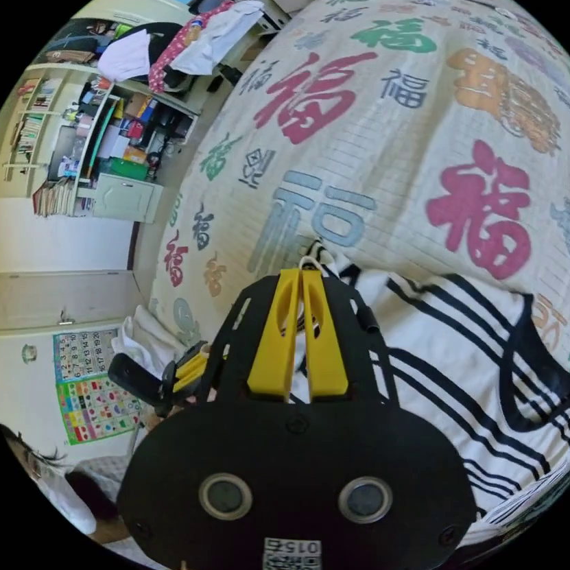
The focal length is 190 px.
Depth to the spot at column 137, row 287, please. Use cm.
I'd say 181.4 cm.
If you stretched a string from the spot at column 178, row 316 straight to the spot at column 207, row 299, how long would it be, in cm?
Just about 12.6 cm.
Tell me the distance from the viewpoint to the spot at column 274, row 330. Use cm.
Roughly 7.9 cm.
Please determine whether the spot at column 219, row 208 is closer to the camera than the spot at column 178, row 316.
Yes
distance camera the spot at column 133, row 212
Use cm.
The depth is 124.1 cm.
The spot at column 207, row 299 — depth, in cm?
Looks like 29.6 cm.
